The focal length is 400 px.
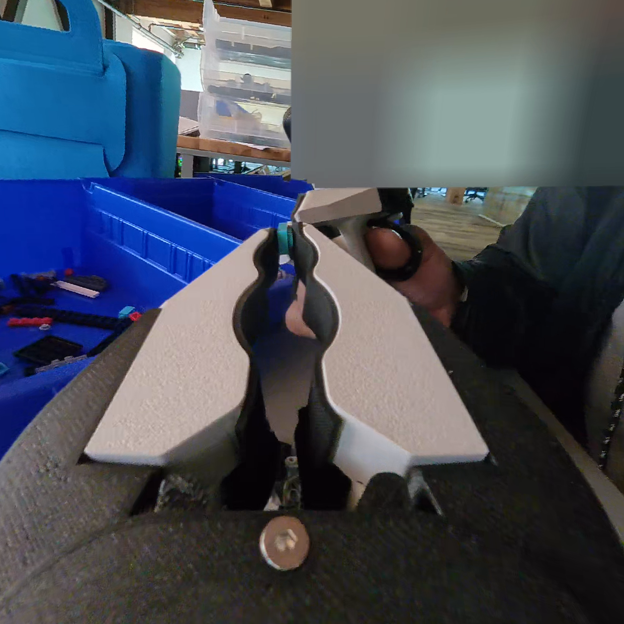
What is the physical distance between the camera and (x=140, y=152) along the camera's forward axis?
508 millimetres

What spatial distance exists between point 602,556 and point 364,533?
1.25 inches

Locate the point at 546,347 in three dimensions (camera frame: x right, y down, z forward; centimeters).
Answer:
(20.6, 2.7, 38.1)

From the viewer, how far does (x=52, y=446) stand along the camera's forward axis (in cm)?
6.5

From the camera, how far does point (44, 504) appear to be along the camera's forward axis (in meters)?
0.059

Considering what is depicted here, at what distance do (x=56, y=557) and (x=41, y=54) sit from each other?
23.18 inches

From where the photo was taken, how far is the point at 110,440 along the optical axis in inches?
2.63

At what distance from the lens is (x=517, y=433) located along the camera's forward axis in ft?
0.238

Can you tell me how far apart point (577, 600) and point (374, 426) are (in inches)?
1.23

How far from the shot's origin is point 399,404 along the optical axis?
7.6 centimetres

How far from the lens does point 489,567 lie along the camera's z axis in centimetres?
5.3

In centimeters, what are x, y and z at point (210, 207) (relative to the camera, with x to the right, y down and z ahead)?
(-16.7, -17.3, 61.9)

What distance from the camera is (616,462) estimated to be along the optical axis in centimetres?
30.4

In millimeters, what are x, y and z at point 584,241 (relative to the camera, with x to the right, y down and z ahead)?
(223, -63, 345)

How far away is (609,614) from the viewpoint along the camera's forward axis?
0.054m
